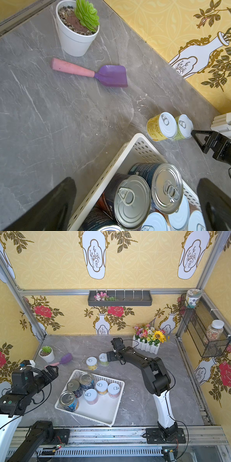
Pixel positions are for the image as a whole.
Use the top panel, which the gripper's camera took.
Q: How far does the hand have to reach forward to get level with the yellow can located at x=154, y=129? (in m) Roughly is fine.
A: roughly 0.25 metres
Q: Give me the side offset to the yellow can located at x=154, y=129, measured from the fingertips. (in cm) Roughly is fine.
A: right by 6 centimetres
